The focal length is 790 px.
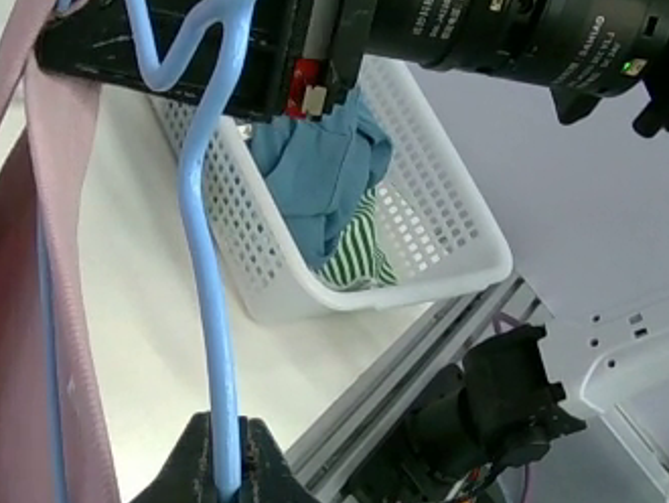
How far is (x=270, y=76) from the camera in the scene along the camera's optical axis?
26.0 cm

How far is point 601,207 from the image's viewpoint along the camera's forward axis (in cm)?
85.3

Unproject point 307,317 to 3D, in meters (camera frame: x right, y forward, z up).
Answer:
(-0.022, 0.604, -0.051)

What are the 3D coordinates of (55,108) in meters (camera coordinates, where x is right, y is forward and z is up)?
(-0.087, 0.242, 0.044)

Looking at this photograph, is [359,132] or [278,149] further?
[359,132]

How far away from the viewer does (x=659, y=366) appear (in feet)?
1.746

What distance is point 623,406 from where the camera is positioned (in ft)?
2.954

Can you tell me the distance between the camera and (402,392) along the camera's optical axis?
0.686m

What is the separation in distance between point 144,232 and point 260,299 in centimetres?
10.5

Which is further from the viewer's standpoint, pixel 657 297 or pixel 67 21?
pixel 657 297

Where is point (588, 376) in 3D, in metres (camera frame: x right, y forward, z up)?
(0.170, 0.548, -0.085)

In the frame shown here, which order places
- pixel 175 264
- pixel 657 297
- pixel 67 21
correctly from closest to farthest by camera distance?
pixel 67 21
pixel 657 297
pixel 175 264

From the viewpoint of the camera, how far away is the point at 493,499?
26.76 inches

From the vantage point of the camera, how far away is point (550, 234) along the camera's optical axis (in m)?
0.890

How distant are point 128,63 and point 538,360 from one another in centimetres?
40.1

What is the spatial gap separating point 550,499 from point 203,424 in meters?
0.682

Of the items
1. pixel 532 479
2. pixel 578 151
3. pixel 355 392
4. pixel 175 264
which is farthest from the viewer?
pixel 578 151

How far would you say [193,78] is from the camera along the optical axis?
0.876 ft

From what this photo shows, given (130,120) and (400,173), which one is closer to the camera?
(130,120)

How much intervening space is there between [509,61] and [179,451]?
208 mm

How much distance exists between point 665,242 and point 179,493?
32.21 inches

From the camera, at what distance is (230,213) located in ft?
1.969

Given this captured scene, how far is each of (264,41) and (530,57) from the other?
9.0 cm
